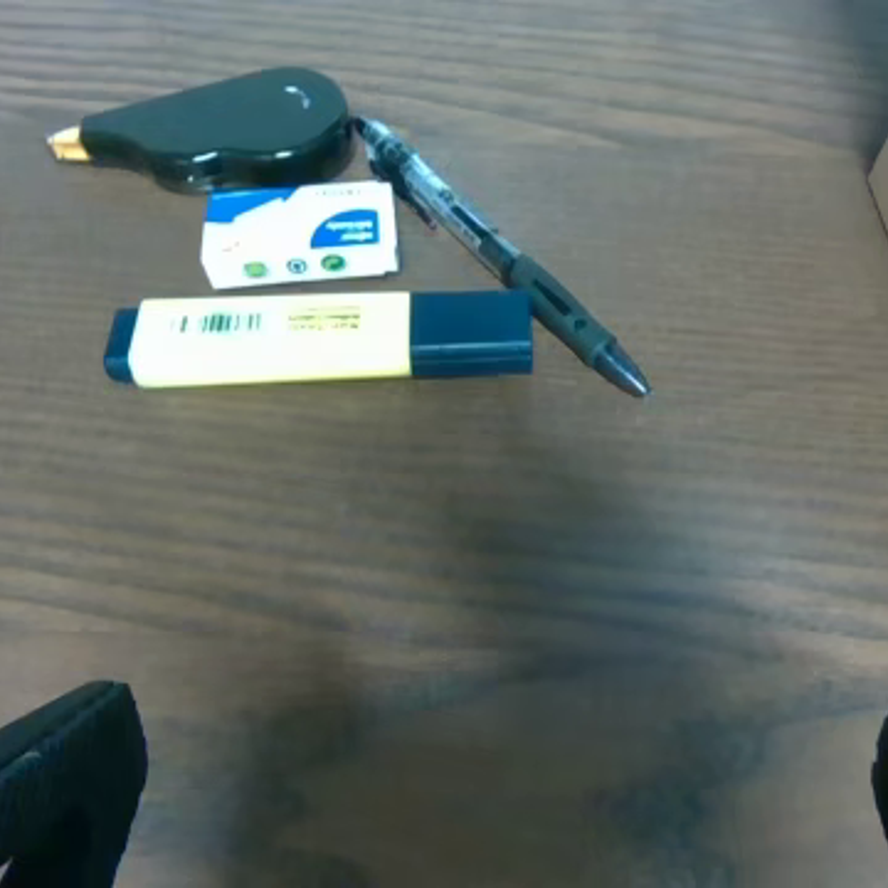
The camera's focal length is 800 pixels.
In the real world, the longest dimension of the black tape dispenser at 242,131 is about 0.10 m.
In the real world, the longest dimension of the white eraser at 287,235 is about 0.05 m.
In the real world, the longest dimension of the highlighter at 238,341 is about 0.11 m.
